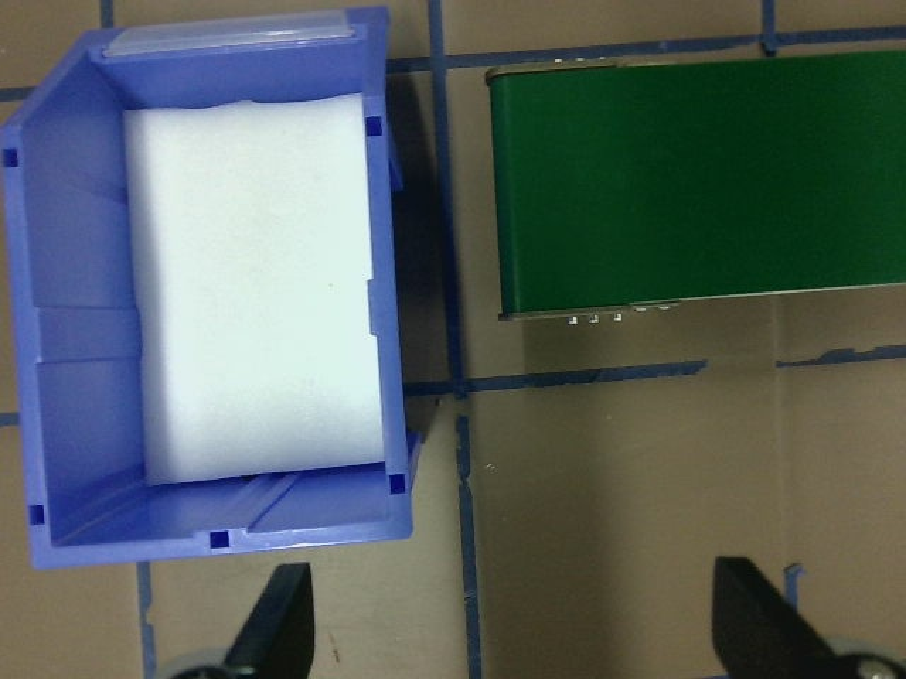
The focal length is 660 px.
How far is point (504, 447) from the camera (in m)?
0.479
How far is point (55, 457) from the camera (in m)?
0.360
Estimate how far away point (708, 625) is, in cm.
48.1
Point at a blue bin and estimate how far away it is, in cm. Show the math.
Position in the image: (95, 512)
Opposite edges: (13, 302), (393, 274)
Size in pixels = √((393 - 13)² + (302 - 274)²) = 381 px
Physical size ≈ 20.5 cm
Distance = focal length × physical size / size in pixels = 660 × 20.5 / 381 = 35.5 cm
